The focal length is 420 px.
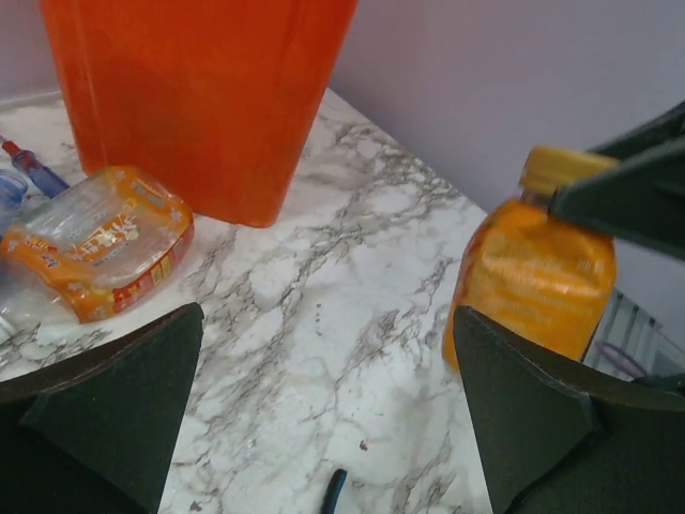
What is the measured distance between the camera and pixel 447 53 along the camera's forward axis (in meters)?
0.654

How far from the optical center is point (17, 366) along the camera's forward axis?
0.338 meters

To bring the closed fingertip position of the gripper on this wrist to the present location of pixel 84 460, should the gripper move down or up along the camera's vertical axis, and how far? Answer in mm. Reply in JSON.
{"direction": "down", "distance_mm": 20}

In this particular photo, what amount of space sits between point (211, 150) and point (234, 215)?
93mm

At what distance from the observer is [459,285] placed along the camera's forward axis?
0.682ft

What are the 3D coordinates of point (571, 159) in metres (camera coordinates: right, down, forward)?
(0.095, -0.044, 0.176)

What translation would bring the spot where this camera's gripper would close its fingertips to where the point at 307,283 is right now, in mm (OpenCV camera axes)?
(-38, 6, 340)

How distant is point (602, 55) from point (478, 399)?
0.599 meters

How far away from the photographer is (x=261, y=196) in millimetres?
474

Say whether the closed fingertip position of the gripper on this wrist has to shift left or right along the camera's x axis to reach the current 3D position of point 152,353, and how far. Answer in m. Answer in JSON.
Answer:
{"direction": "left", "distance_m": 0.045}

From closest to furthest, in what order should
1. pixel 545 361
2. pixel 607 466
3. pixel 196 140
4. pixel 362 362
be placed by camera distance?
pixel 607 466, pixel 545 361, pixel 196 140, pixel 362 362

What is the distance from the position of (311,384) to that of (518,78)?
0.523 m

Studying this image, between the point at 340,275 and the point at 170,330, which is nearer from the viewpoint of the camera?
the point at 170,330

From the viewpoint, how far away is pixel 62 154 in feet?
1.585

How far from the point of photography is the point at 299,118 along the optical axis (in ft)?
1.297

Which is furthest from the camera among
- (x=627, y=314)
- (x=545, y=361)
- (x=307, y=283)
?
(x=627, y=314)

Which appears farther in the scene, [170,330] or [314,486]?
[314,486]

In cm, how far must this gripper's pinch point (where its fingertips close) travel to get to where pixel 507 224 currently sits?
9.5

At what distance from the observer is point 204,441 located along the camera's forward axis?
0.351 metres

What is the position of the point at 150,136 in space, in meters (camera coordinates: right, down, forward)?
(-0.195, -0.125, 0.416)

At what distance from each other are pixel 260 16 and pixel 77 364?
31.0 centimetres

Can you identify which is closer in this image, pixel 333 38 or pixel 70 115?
pixel 333 38

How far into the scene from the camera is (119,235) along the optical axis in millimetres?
393

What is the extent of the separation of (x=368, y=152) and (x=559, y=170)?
54.0 centimetres

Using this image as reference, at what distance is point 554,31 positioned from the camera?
0.559 m

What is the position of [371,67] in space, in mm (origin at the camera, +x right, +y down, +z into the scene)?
(46, -346, 745)

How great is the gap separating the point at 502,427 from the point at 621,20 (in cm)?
61.3
